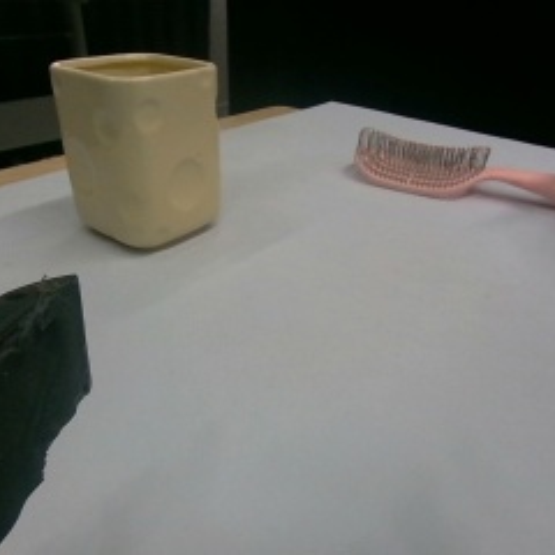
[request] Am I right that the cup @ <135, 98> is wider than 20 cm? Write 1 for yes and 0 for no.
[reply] 0
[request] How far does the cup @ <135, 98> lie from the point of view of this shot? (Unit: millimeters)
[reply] About 276 mm.
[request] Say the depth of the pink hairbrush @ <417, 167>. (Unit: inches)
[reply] About 17.9 in.
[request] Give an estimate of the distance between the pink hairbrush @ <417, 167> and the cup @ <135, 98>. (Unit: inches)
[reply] About 10.6 in.
